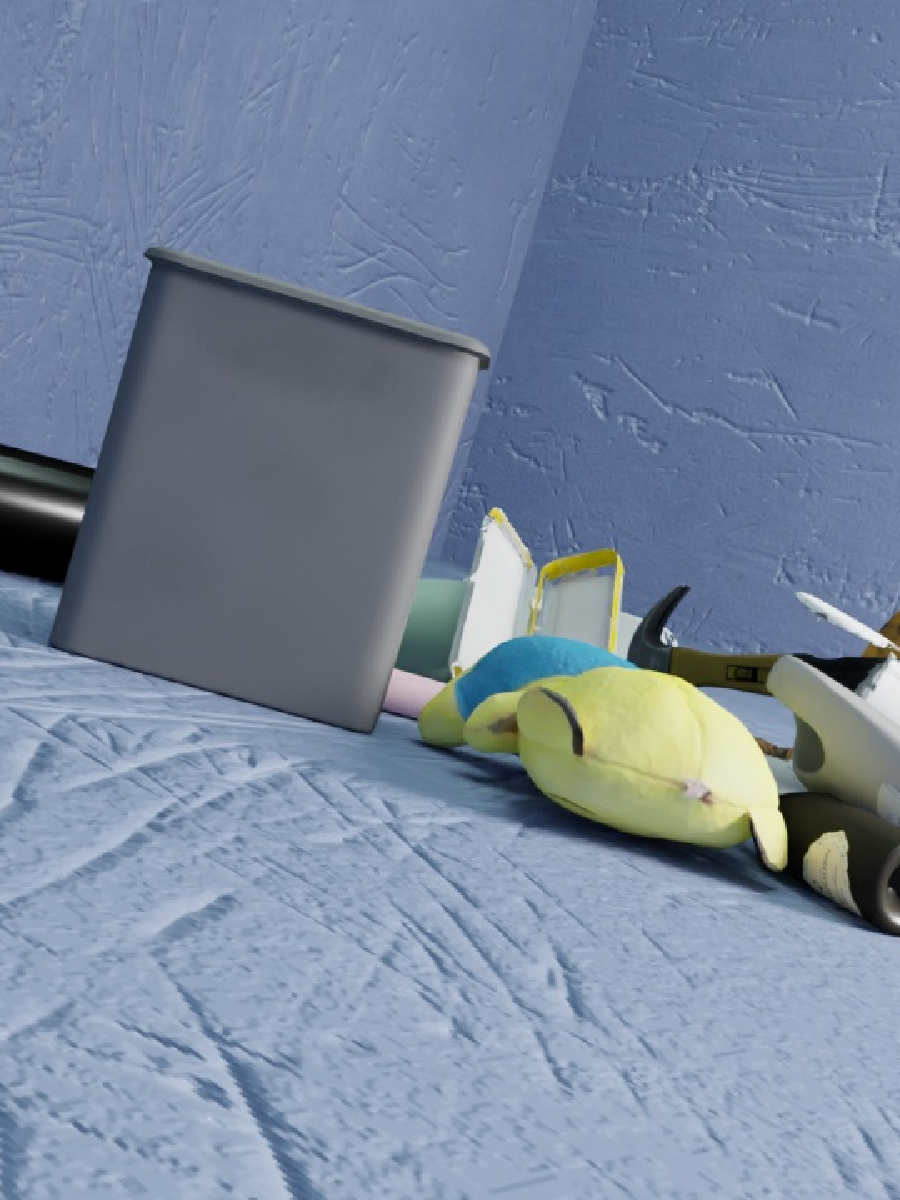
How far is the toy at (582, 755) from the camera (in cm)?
78.5
